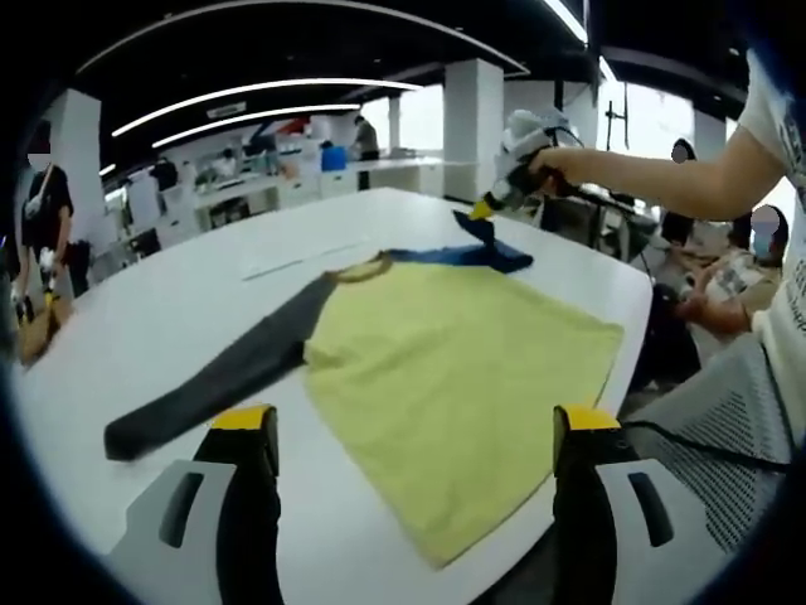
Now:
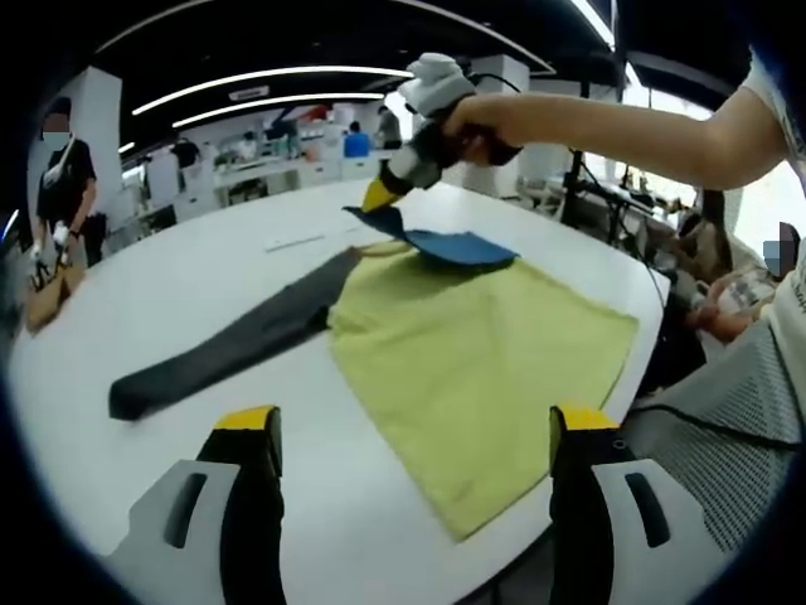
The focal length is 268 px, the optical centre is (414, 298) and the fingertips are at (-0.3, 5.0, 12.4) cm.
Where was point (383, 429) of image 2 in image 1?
[362, 464]
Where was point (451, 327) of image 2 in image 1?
[430, 351]
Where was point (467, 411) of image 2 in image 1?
[446, 440]
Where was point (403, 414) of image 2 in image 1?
[381, 447]
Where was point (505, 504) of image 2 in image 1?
[484, 532]
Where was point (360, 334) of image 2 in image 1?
[336, 367]
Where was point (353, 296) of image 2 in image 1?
[328, 327]
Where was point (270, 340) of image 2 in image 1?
[247, 379]
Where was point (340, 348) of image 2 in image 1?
[316, 383]
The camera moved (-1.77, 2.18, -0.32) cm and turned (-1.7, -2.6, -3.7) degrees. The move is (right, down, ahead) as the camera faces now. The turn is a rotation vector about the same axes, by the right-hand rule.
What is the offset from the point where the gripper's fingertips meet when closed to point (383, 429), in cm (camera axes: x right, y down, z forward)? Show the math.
Match in image 1: (362, 464)
Lens distortion: too large to triangulate
Depth by eye ≈ 19.6 cm
Right of the camera ≈ -2.5 cm
Down from the camera ≈ 10.5 cm
Offset = (right, down, depth) - fingertips = (-2.5, 10.5, 19.6) - (-0.3, 5.0, 12.4) = (-2.2, 5.5, 7.2) cm
Would closing now pinch that exact spot? no
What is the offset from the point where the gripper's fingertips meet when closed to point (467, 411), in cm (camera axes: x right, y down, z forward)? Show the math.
Match in image 1: (446, 440)
Lens distortion: too large to triangulate
Depth by eye ≈ 21.1 cm
Right of the camera ≈ 4.6 cm
Down from the camera ≈ 9.7 cm
Offset = (right, down, depth) - fingertips = (4.6, 9.7, 21.1) - (-0.3, 5.0, 12.4) = (4.9, 4.7, 8.7) cm
Would closing now pinch that exact spot? no
